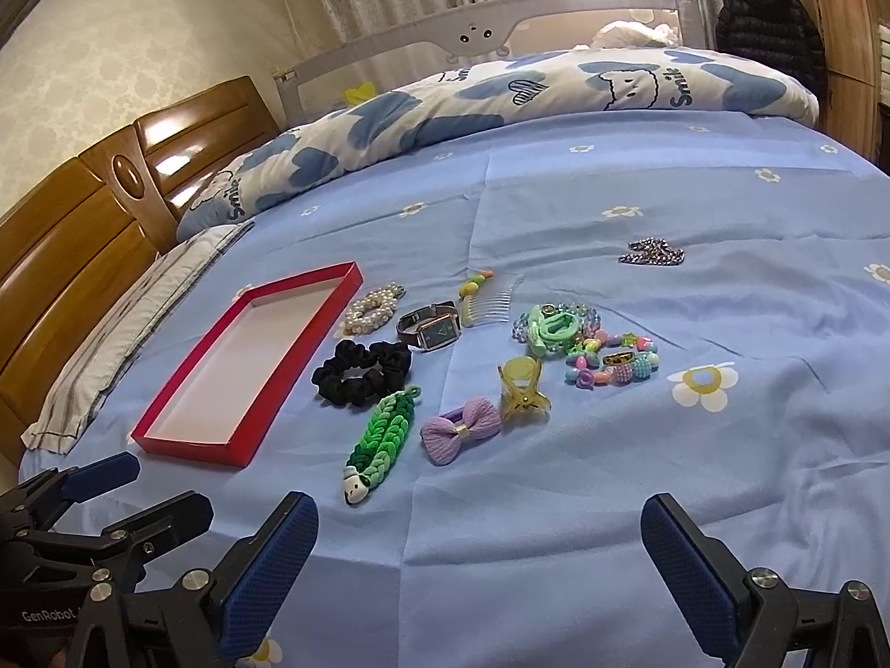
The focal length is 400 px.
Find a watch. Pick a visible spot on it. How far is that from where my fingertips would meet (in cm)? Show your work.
Where the fingertips would meet: at (482, 491), depth: about 12.9 cm
Watch: at (429, 327), depth: about 32.9 cm
Forward = object depth - fingertip depth = 32.9 - 12.9 = 20.0 cm
Right of the fingertips: about -4.3 cm
Down from the fingertips: about -8.2 cm
Distance = sqrt(forward^2 + right^2 + down^2) = sqrt(20.0^2 + (-4.3)^2 + (-8.2)^2) = 22.0 cm
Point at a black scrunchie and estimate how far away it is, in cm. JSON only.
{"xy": [354, 391], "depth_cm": 29.6}
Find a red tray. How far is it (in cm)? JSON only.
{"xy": [215, 408], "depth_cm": 35.8}
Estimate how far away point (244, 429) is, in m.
0.282
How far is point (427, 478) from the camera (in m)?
0.229
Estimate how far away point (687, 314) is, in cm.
28.6
